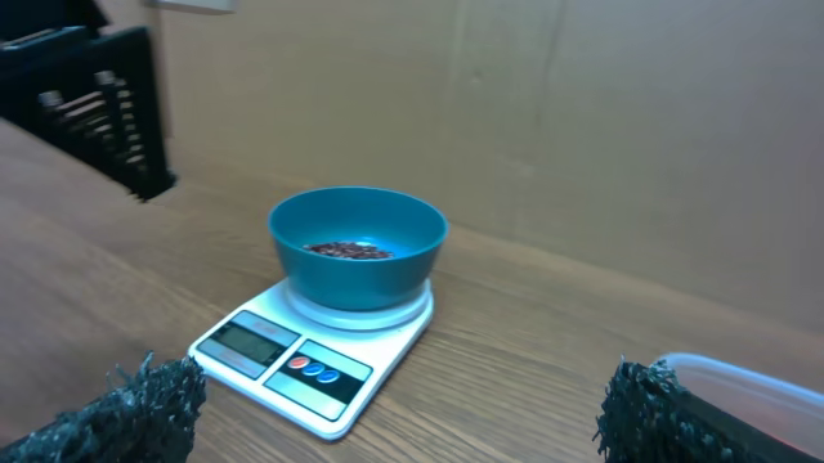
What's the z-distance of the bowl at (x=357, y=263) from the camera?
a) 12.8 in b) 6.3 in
a
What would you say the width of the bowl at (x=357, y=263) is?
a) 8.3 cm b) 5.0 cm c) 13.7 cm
c
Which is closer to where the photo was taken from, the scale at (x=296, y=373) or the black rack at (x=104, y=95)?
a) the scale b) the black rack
b
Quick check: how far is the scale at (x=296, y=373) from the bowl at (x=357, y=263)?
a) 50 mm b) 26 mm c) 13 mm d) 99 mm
d
